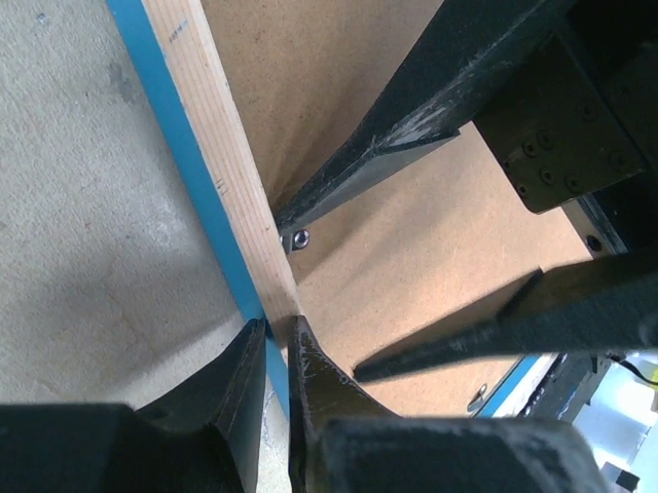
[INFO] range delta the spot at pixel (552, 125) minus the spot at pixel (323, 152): -3.1 centimetres
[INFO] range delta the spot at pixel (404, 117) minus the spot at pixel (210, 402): 3.3 centimetres
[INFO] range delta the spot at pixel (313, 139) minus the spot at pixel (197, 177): 2.9 centimetres
